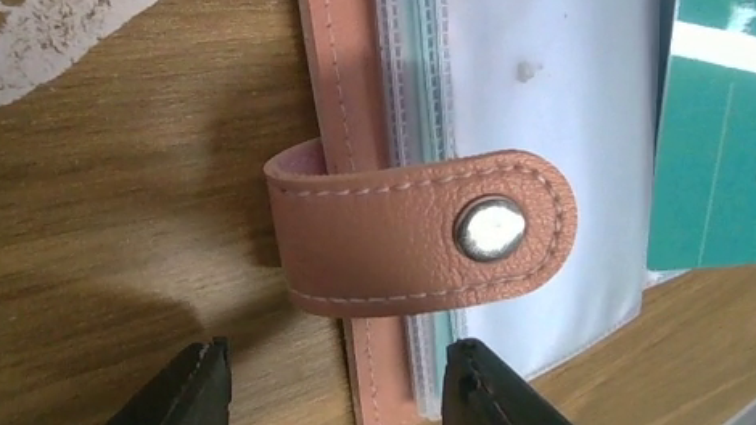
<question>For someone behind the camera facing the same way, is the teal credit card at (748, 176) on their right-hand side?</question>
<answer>yes</answer>
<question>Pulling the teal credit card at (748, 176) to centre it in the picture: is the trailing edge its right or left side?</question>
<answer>right</answer>
